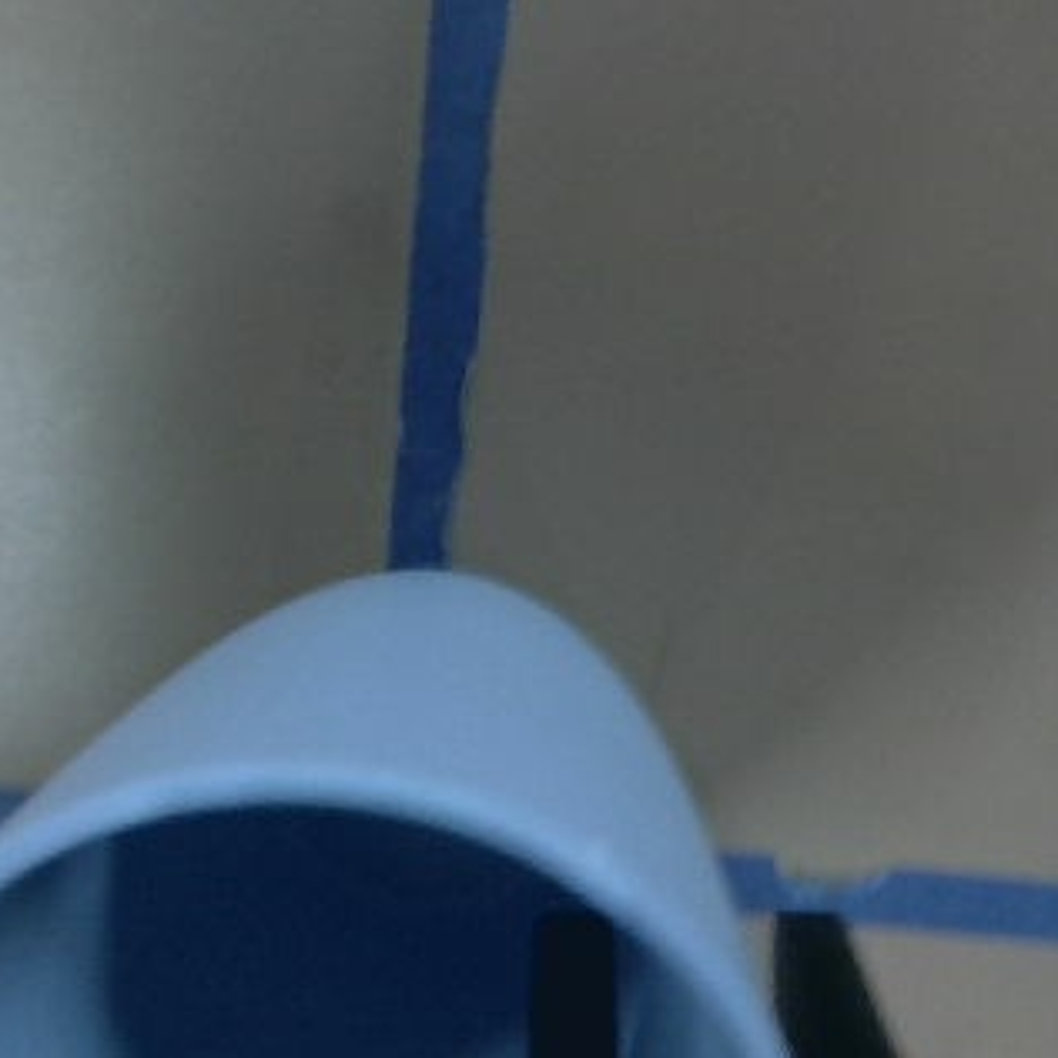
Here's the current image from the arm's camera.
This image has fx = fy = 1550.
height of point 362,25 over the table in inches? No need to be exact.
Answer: Its height is 0 in.
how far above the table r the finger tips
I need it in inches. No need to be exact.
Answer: I'd estimate 4 in.
